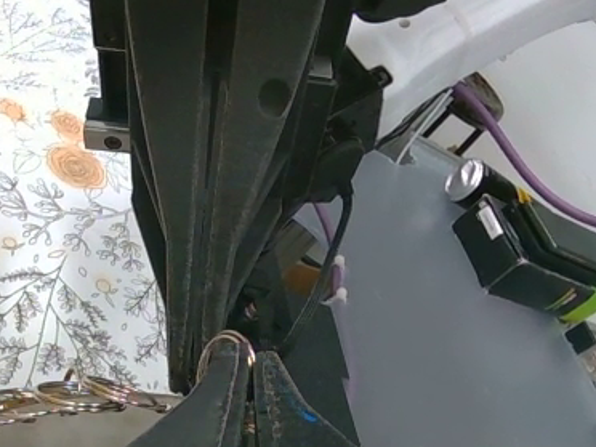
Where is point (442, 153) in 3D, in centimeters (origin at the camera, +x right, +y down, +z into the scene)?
(19.8, -9.5, 89.1)

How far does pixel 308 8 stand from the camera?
0.493ft

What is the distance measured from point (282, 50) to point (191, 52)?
2.2 centimetres

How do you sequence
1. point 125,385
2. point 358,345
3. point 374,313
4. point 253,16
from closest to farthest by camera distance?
point 253,16 < point 125,385 < point 358,345 < point 374,313

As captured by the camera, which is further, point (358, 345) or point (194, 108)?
point (358, 345)

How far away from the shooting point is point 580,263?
26.76 inches

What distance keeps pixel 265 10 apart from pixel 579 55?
2.853 m

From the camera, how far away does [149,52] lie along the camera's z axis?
0.150m

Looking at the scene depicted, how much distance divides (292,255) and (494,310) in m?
0.272

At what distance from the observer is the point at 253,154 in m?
0.159

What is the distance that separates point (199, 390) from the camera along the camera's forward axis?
0.352 feet

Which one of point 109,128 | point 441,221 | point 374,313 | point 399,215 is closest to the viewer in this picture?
point 109,128

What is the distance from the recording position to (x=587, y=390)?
658mm

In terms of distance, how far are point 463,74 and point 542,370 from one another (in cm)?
34.7

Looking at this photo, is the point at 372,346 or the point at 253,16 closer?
the point at 253,16

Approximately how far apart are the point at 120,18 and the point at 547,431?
518mm

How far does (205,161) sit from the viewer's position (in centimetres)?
16.0

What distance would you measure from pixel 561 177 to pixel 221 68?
2599mm

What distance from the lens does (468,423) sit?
0.479m

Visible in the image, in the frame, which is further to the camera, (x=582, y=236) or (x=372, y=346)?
(x=582, y=236)

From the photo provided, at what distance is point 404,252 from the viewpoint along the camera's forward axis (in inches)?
23.89

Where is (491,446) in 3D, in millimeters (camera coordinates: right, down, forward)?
(148, 171, 477)

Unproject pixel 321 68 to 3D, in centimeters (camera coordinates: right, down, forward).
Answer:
(0.7, -4.6, 19.2)
